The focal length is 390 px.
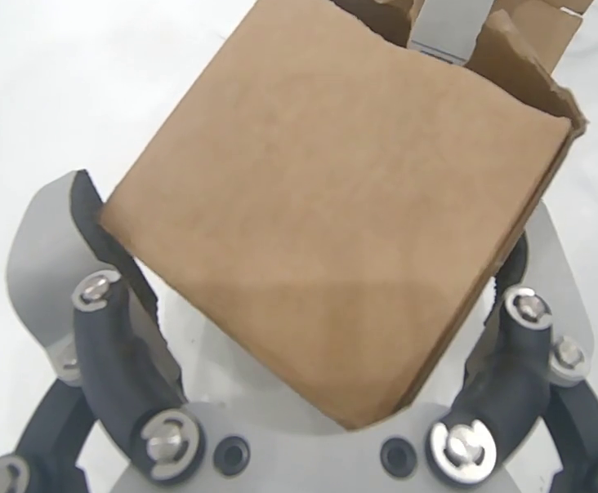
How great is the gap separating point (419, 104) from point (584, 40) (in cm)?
21.2

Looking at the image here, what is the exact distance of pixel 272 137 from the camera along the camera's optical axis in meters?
0.101

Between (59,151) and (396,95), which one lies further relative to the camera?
(59,151)

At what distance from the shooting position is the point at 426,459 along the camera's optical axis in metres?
0.061

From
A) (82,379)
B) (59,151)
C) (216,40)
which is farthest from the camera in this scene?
(216,40)

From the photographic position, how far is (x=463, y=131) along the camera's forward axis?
9.8 centimetres

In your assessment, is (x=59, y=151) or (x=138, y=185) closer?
(x=138, y=185)

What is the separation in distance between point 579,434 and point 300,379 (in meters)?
0.056

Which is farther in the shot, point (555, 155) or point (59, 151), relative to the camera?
point (59, 151)

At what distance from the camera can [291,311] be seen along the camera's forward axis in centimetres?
9.5

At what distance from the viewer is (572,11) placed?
148 millimetres

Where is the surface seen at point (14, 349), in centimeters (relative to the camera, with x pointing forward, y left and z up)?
(16.4, 11.3, -4.1)

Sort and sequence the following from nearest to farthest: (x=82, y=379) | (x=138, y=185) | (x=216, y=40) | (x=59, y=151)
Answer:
(x=82, y=379) < (x=138, y=185) < (x=59, y=151) < (x=216, y=40)

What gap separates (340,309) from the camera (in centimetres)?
9.5

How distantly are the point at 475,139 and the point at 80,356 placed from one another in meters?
0.101

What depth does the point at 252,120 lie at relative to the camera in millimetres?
103

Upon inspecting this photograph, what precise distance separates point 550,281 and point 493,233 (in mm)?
17

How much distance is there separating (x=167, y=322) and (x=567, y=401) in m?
0.139

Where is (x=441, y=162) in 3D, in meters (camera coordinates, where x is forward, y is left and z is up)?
(0.097, -0.037, 0.021)

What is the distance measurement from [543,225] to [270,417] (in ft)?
0.373

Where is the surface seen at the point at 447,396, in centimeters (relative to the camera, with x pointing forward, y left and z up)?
(15.3, -5.6, -5.6)

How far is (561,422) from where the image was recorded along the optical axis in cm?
7.9

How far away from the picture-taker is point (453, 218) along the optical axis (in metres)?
0.094
